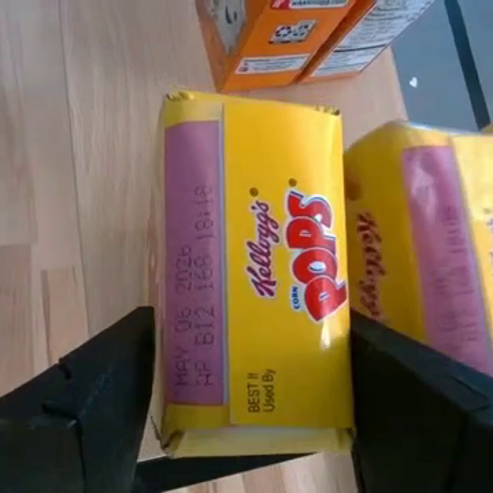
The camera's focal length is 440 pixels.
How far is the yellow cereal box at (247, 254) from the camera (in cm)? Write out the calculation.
Real size ~ 7.1 cm
Edges: (243, 98), (254, 453)
Apparent size = sqrt((254 - 243)**2 + (453 - 98)**2) = 355 px
Distance from the camera = focal length * real size / apparent size = 440 * 7.1 / 355 = 8.8 cm
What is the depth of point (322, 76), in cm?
24.5
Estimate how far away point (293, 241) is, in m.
0.09
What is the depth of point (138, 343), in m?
0.09
